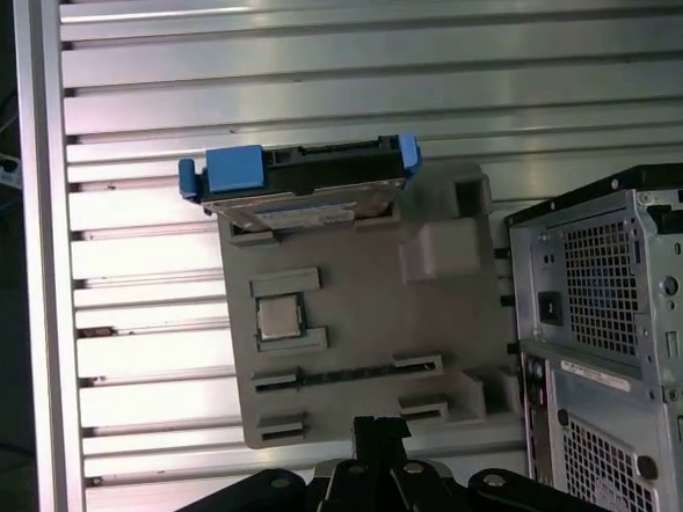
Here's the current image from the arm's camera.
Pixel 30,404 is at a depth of 118.6 centimetres.
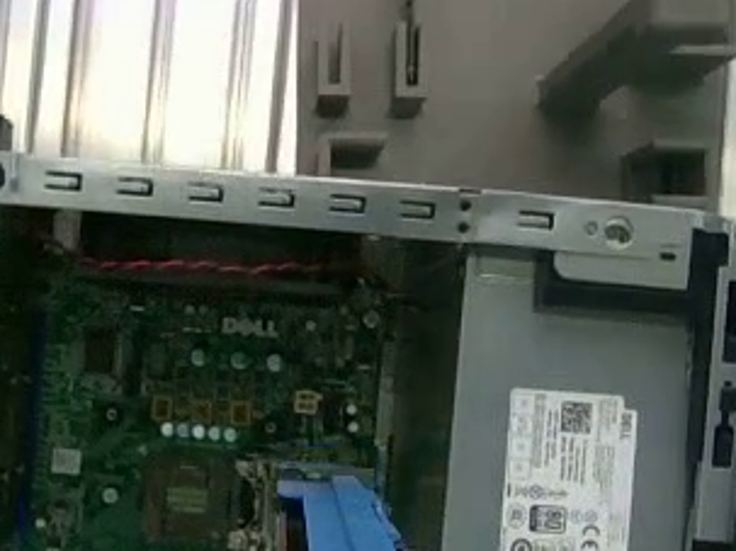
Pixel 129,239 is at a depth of 31.0 centimetres.
